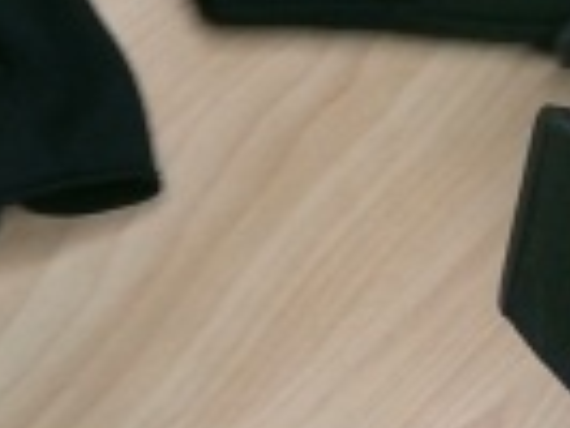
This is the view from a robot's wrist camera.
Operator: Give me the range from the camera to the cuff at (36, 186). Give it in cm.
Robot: Approximately 27.4 centimeters.
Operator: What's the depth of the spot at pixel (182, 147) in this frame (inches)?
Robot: 12.7 inches, roughly.
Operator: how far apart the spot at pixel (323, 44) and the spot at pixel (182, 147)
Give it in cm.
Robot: 7.6 centimeters or so.
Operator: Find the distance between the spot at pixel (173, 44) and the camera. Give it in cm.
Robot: The camera is 34.1 centimeters from the spot at pixel (173, 44).
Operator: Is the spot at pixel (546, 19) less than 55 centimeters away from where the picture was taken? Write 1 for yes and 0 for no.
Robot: 1
